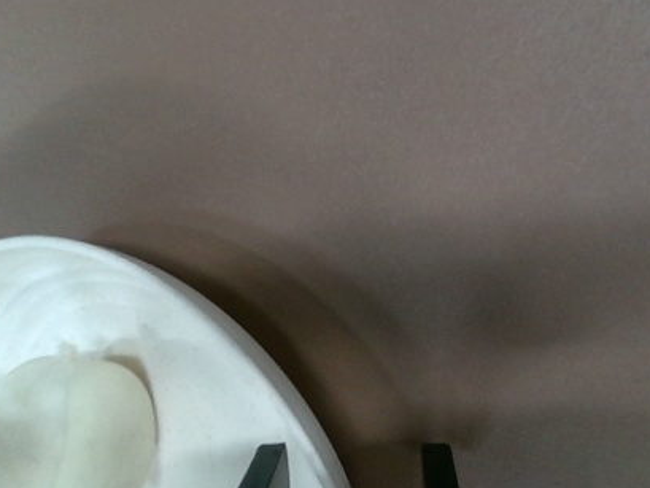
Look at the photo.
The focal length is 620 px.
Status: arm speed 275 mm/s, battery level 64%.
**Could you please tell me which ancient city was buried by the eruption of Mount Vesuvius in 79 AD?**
Pompeii was buried by that eruption, along with nearby Herculaneum.

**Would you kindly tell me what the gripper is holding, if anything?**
The gripper's jaws are apart and it doesn't appear to be holding anything.

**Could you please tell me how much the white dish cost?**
I can't tell the price of the dish from a photo.

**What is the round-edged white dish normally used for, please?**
Holding or serving food.

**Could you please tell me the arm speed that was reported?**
275 mm/s.

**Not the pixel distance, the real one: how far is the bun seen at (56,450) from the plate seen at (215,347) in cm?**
It comes to 4.8 centimeters.

